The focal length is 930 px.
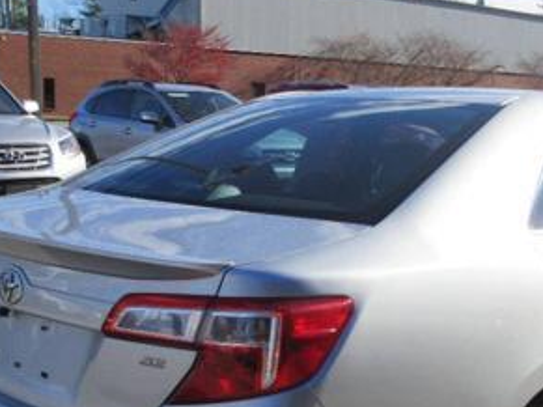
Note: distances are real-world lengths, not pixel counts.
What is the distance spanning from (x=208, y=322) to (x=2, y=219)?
3.19 ft

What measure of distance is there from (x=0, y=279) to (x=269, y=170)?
954 mm

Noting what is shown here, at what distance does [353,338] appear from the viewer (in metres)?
2.16

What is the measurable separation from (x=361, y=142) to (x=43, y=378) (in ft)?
4.31

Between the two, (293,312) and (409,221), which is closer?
(293,312)

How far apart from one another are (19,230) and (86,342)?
1.55ft

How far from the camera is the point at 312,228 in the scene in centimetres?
249

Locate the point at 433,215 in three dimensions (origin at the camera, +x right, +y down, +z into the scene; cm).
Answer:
(45, 3, 256)

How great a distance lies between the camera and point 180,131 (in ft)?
12.7

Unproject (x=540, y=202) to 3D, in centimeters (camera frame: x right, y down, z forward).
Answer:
(84, 0, 289)

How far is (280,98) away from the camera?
12.9 feet

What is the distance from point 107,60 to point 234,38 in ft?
26.7

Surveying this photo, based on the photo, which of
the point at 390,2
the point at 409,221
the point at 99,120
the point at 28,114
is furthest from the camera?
the point at 390,2

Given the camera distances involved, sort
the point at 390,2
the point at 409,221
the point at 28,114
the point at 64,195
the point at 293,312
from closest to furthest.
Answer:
1. the point at 293,312
2. the point at 409,221
3. the point at 64,195
4. the point at 28,114
5. the point at 390,2

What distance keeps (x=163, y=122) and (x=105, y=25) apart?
1825 inches

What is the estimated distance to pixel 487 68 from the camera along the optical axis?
2315 inches

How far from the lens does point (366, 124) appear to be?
329cm

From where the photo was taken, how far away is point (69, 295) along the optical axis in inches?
94.2

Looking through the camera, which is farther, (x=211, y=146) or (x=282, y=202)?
(x=211, y=146)

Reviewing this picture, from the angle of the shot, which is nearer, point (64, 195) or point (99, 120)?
point (64, 195)

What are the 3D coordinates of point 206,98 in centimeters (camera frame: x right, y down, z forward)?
(-96, -155, 1396)

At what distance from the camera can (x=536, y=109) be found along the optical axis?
318cm

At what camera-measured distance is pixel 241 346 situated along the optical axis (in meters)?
2.10
